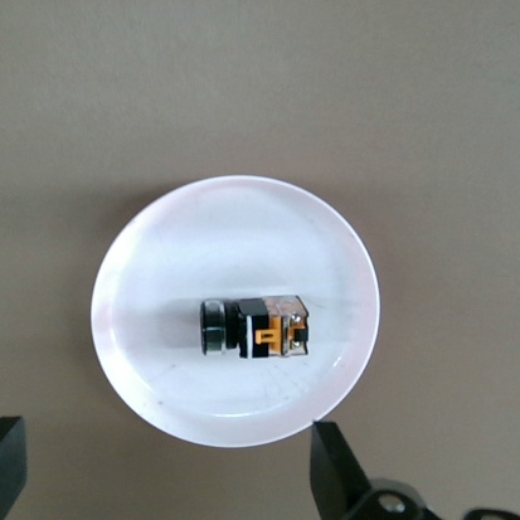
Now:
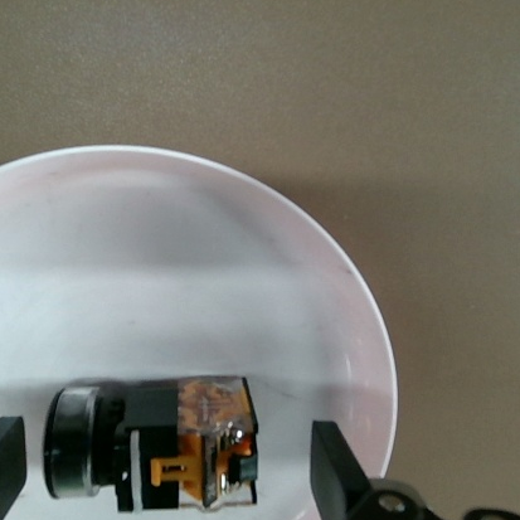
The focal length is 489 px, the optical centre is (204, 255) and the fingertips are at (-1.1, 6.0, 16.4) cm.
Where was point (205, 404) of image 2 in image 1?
[279, 307]
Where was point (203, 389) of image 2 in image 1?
[276, 301]
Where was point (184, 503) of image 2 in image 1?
[271, 354]
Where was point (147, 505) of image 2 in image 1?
[254, 355]
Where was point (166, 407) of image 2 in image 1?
[260, 307]
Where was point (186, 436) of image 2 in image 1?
[273, 318]
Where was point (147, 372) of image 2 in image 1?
[244, 293]
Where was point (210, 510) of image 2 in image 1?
[285, 357]
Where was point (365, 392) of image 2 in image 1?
[362, 304]
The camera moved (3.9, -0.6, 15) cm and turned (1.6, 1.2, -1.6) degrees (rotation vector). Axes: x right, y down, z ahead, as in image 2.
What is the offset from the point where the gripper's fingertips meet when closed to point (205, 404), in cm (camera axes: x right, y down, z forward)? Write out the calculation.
Match in image 1: (279, 307)
Lens distortion: small
Corrected for the turn = (279, 307) rotated by (-1.6, -1.2, 1.6) degrees = (267, 323)
Parallax in y = 323 - 404 = -81 px
Pixels from centre = 323 - 255 = 68 px
Depth = (focal length * move down - pixels from centre * move ahead) / parallax = (489 * (-0.6) - 68 * 15) / (-81) = (-293.4 - 1020) / (-81) = -1313.4 / (-81) = 16.2 cm
Right of the camera = (x - centre x) * depth / focal length = (205 - 204) * 16.2 / 489 = 0.0 cm
Down from the camera = (y - centre y) * depth / focal length = (404 - 255) * 16.2 / 489 = 4.9 cm
Offset = (right, down, depth) - fingertips = (0.0, 4.9, 16.2) - (-1.1, 6.0, 16.4) = (1.1, -1.1, -0.2) cm
Between the fingers? yes
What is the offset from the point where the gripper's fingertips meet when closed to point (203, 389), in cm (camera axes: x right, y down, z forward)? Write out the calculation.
Match in image 1: (276, 301)
Lens distortion: small
Corrected for the turn = (276, 301) rotated by (-1.6, -1.2, 1.6) degrees = (264, 317)
Parallax in y = 317 - 389 = -72 px
Pixels from centre = 317 - 255 = 62 px
Depth = (focal length * move down - pixels from centre * move ahead) / parallax = (489 * (-0.6) - 62 * 15) / (-72) = (-293.4 - 930) / (-72) = -1223.4 / (-72) = 17.0 cm
Right of the camera = (x - centre x) * depth / focal length = (203 - 204) * 17.0 / 489 = 0.0 cm
Down from the camera = (y - centre y) * depth / focal length = (389 - 255) * 17.0 / 489 = 4.7 cm
Offset = (right, down, depth) - fingertips = (0.0, 4.7, 17.0) - (-1.1, 6.0, 16.4) = (1.1, -1.3, 0.6) cm
Between the fingers? maybe
